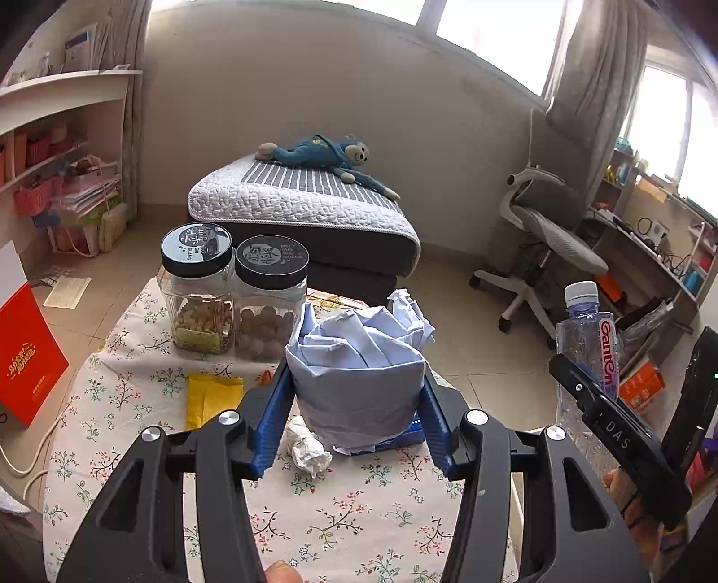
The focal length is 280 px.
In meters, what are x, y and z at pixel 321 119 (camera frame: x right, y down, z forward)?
(-0.127, -0.716, 0.948)

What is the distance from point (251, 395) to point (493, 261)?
1.583 metres

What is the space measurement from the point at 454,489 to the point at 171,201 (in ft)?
4.657

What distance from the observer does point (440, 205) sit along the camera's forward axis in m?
1.258

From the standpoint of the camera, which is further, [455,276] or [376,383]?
[455,276]

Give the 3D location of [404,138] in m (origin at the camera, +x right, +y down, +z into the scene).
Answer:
(0.221, -0.679, 1.036)

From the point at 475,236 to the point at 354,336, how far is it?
149.1 centimetres

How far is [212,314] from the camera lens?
319 millimetres

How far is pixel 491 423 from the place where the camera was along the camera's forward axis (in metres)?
0.067

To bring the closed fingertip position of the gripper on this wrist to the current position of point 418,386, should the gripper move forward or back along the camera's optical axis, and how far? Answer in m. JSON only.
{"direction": "back", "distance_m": 0.035}

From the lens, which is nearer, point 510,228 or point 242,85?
point 242,85

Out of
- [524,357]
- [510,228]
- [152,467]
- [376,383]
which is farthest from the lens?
[510,228]

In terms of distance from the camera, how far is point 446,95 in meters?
0.915

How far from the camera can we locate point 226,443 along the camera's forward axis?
0.202 feet

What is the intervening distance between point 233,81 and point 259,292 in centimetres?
104.0

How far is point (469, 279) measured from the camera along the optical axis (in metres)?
1.371

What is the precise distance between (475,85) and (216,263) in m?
1.296

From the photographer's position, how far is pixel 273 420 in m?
0.079

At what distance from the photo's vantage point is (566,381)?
0.146 m

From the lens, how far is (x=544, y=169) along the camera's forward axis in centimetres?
97.0

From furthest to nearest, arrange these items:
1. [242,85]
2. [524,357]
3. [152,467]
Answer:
[524,357], [242,85], [152,467]

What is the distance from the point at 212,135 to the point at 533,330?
1726mm

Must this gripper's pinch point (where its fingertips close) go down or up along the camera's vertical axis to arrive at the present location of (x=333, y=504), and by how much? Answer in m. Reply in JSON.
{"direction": "down", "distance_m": 0.198}

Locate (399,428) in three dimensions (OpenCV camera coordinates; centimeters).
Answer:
(1.9, 5.3, 10.2)

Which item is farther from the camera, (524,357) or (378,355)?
(524,357)

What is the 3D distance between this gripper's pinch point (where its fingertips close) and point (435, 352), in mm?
811

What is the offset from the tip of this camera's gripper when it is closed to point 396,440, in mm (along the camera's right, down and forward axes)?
(54, 143, 178)
